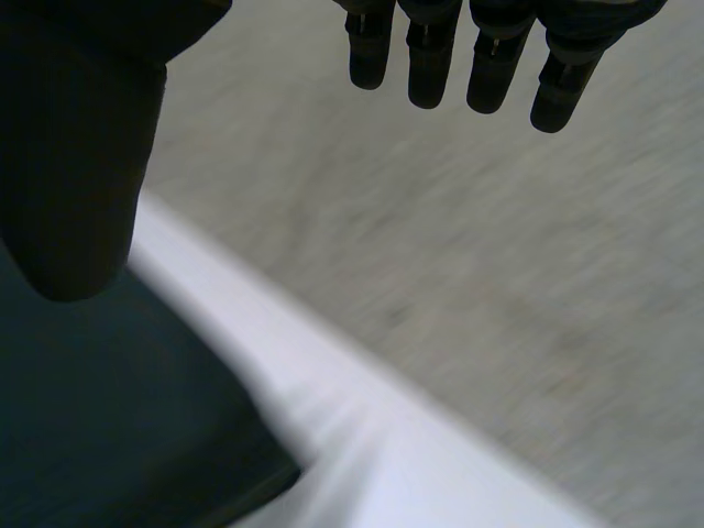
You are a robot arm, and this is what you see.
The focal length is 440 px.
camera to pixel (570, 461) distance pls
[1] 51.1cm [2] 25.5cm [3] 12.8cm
[1]

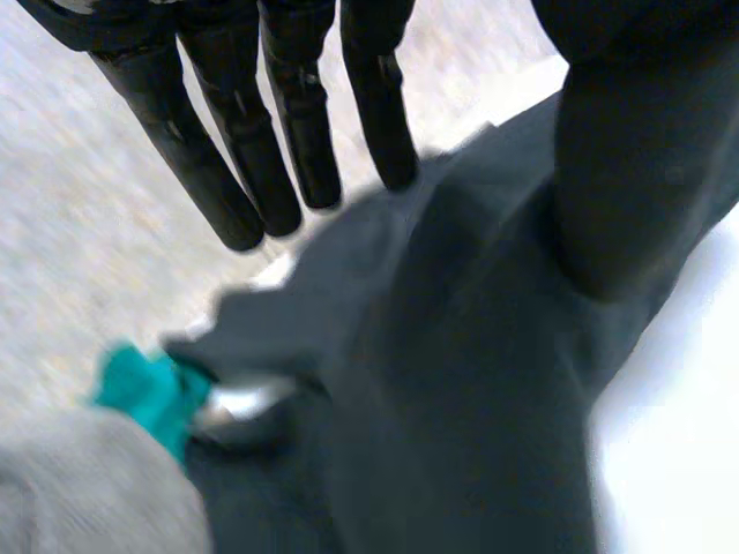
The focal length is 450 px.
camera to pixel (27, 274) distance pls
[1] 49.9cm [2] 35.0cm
[1]

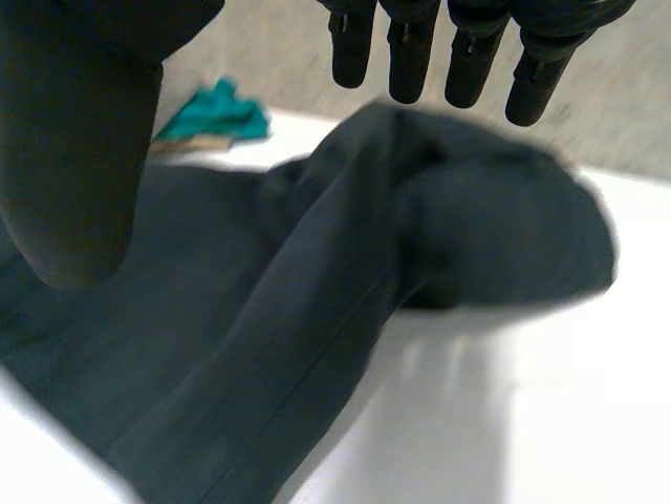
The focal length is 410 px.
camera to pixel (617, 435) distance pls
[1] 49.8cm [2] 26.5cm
[2]

